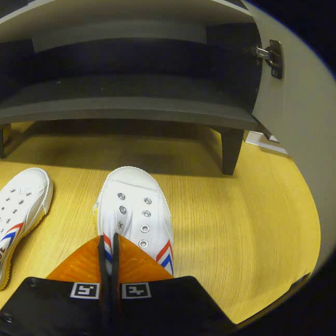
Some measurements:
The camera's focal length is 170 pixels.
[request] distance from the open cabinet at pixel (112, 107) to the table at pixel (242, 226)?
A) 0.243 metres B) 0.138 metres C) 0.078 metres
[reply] A)
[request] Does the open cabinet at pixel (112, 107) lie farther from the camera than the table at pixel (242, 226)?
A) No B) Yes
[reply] A)
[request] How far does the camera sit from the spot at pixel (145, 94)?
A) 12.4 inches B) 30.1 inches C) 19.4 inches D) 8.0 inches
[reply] D)
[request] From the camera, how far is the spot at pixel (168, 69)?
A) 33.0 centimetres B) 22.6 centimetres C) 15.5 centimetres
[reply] A)
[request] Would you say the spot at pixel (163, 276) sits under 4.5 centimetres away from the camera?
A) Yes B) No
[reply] B)
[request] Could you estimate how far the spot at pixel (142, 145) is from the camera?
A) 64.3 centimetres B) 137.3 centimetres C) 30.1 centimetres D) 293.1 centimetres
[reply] C)
